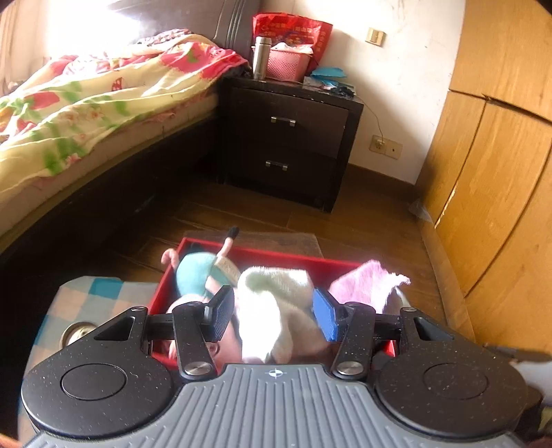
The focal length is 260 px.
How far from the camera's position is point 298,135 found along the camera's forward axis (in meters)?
0.909

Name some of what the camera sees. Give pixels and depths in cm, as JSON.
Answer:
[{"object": "pig plush", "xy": [197, 272], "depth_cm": 28.7}, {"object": "wooden floor", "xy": [345, 221], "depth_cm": 105.3}, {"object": "red box", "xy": [166, 286], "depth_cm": 28.3}, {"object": "bed", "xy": [86, 103], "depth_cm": 40.3}, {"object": "dark nightstand", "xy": [290, 138], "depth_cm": 92.1}, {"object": "blue checked mat", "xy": [100, 293], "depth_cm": 31.4}]

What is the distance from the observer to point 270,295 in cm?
26.2

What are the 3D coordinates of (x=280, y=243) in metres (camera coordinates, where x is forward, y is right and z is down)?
(0.499, 0.011, 0.021)

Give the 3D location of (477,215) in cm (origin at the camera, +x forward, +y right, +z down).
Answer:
(63.7, 64.6, -5.4)

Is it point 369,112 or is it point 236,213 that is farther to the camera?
point 369,112

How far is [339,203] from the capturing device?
116.2 centimetres

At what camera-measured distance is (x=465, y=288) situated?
2.038 feet

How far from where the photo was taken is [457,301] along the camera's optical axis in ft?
2.117

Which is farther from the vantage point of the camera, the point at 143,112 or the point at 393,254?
the point at 393,254

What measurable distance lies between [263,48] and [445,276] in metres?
1.096

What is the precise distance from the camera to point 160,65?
0.721 metres

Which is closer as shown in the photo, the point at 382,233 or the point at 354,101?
the point at 354,101

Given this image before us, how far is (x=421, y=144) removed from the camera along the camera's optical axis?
1127 mm

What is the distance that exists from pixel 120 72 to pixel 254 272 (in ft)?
2.702

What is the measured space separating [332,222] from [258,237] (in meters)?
0.595

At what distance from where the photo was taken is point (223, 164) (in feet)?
3.484

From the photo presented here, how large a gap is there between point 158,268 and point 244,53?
3.200ft
